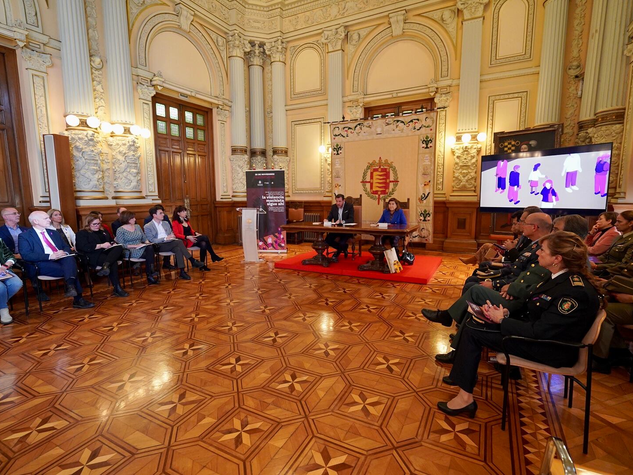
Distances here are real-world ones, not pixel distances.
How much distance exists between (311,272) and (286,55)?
6663 millimetres

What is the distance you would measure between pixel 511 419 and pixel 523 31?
7.55 m

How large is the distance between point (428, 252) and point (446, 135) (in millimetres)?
2700

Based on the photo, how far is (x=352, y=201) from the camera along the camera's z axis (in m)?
6.98

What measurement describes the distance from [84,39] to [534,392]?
755 centimetres

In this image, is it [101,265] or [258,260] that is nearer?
[101,265]

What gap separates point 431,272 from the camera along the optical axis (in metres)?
5.04

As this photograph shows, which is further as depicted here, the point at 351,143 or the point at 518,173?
the point at 351,143

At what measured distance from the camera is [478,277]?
9.95 feet

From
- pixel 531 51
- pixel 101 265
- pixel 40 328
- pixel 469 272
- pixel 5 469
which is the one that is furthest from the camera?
pixel 531 51

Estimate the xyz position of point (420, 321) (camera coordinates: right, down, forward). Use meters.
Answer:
(1.08, 0.88, 3.27)

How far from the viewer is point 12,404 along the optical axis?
2098mm

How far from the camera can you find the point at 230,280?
5.01m

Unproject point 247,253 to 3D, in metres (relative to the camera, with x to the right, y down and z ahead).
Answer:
(-1.35, 0.31, 6.26)

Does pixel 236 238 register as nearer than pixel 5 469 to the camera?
No

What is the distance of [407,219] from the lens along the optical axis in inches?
268

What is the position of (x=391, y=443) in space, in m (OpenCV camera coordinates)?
(0.41, 1.11, 1.70)

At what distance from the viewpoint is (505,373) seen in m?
1.69

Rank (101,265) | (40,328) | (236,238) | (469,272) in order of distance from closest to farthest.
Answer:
1. (40,328)
2. (101,265)
3. (469,272)
4. (236,238)

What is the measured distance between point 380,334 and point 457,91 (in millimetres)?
6321

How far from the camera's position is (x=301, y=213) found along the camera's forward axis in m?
8.66

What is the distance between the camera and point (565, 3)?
5.80 m

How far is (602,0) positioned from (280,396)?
7692mm
